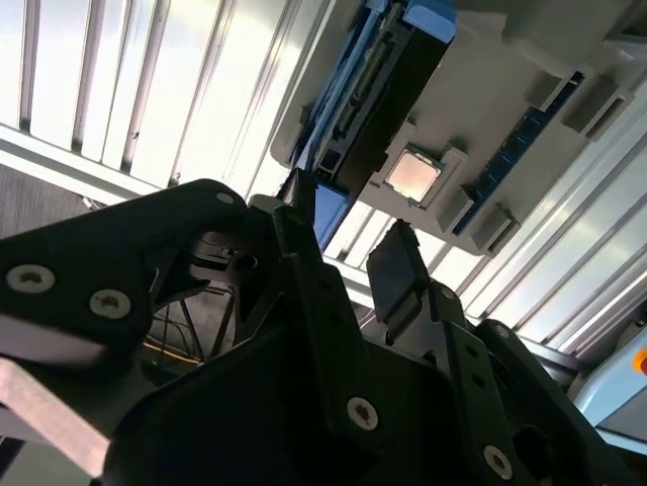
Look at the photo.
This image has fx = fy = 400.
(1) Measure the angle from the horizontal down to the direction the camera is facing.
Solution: 58 degrees
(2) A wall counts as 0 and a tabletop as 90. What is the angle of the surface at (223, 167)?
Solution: 90 degrees
